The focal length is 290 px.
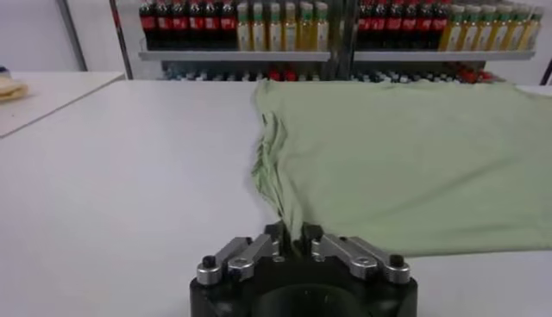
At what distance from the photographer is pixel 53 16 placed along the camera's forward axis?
185.9 cm

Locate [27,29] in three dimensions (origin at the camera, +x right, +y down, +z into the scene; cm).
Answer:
(-166.8, -89.4, 189.3)

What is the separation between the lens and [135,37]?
4.349ft

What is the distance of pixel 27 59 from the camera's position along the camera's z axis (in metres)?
1.996

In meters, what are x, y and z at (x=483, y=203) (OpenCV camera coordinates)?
(0.205, 0.040, 0.279)

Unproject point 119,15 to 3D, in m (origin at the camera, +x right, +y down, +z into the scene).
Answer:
(-0.684, -0.647, 1.231)

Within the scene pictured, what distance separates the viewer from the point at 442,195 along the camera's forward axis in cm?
28.1

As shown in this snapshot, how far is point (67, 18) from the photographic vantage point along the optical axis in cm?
188.9

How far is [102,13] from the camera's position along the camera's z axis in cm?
193.1

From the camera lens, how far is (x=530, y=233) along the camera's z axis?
0.832ft

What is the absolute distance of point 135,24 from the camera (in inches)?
50.87

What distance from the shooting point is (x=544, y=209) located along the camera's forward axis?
27.4 cm
